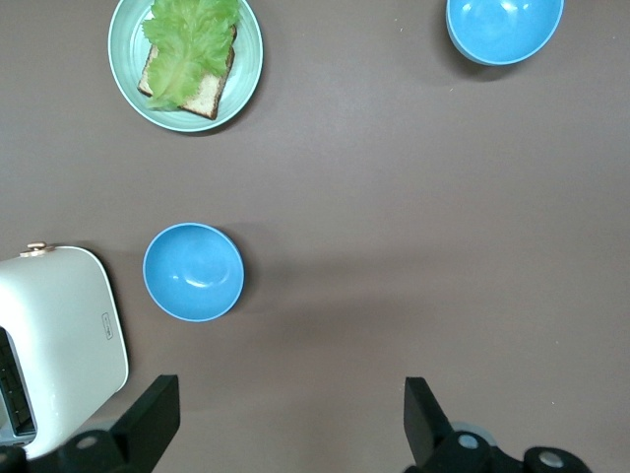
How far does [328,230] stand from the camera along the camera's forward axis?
0.538 meters

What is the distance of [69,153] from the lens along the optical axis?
0.528 meters

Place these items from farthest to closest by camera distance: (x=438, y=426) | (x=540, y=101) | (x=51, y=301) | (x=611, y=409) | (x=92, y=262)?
(x=611, y=409), (x=92, y=262), (x=540, y=101), (x=51, y=301), (x=438, y=426)

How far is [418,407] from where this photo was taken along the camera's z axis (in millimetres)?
126

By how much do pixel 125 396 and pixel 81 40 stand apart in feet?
1.707

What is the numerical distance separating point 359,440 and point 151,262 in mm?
418

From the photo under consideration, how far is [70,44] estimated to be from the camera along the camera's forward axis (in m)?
0.502

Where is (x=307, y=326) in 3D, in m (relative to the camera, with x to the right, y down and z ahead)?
(-0.016, 0.127, 0.566)

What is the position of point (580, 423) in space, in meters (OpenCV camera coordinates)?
(0.404, 0.281, 0.582)

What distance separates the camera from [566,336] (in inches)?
21.93

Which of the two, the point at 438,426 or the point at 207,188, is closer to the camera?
the point at 438,426

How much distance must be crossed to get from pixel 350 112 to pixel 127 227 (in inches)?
13.93

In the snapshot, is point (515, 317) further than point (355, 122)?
Yes

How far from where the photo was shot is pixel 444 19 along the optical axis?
483 millimetres

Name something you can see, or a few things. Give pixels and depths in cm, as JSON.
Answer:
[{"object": "blue bowl", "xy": [193, 272], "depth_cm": 54.7}]

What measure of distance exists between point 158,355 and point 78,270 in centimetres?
17.3

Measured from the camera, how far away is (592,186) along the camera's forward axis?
1.691ft

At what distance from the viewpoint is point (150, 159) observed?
0.527m
